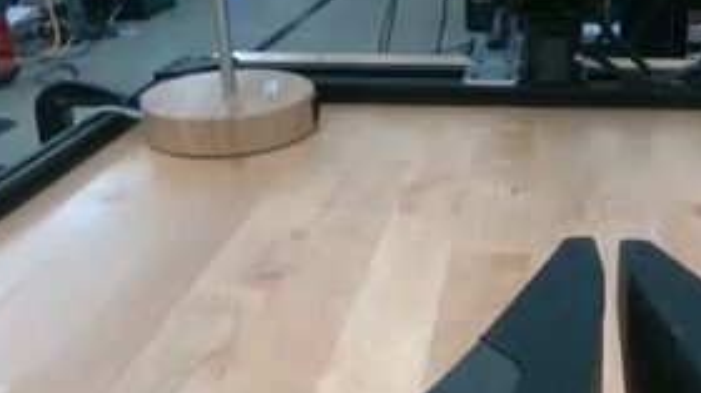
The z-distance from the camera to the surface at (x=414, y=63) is 82 cm.
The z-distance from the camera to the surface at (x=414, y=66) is 81 cm.
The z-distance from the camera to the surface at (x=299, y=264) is 50 cm.
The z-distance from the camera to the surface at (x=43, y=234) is 57 cm.
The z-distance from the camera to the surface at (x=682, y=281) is 9 cm.
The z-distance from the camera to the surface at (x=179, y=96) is 71 cm.
